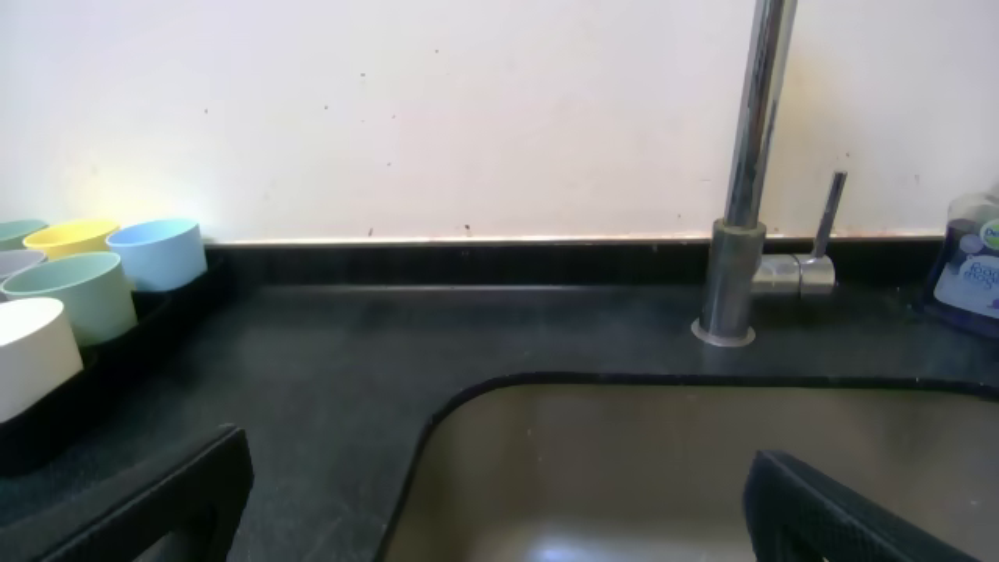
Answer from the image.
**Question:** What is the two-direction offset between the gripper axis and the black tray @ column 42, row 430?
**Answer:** left: 0.294 m, down: 0.159 m

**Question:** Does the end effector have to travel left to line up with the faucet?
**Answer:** no

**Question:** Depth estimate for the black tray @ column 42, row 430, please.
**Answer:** 0.325 m

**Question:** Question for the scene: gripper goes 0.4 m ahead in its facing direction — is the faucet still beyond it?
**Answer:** no

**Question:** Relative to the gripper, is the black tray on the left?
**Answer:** yes

